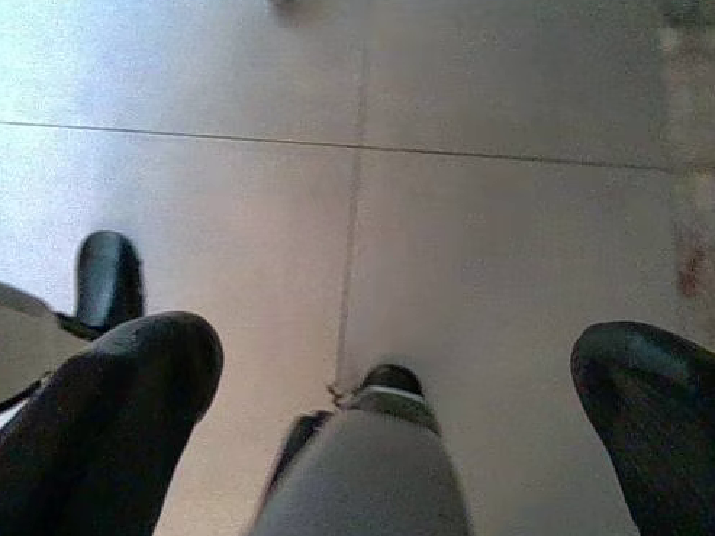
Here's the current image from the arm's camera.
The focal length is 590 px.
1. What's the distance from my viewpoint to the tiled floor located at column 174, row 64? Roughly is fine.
It's about 25 in away.
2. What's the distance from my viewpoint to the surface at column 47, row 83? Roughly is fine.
It's about 25 in away.
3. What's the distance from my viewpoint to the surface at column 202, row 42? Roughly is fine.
It's about 25 in away.
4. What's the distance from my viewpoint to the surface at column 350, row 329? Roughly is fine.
It's about 24 in away.
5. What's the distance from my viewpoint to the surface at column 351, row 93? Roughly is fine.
It's about 24 in away.
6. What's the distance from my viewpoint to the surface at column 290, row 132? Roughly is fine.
It's about 24 in away.
